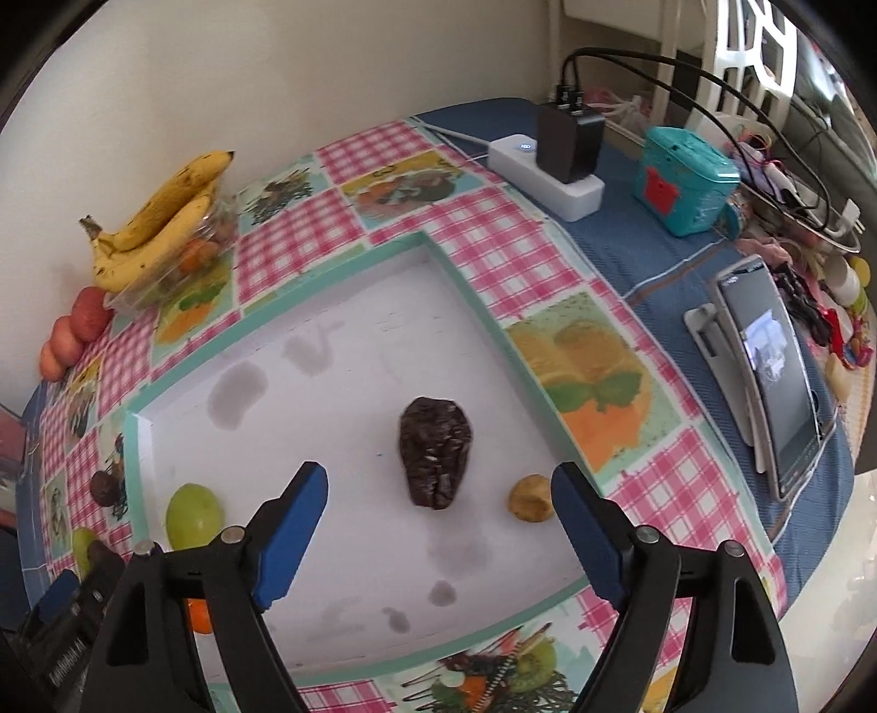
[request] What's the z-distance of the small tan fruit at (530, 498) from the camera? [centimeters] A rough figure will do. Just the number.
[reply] 14
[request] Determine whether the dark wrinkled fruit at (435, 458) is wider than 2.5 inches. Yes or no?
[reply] No
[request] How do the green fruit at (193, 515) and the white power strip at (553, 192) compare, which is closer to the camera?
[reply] green fruit
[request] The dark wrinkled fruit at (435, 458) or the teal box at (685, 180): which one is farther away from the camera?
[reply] teal box
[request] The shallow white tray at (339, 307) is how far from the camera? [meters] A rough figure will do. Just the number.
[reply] 0.23
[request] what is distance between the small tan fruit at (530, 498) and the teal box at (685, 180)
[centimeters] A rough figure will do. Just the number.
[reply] 27
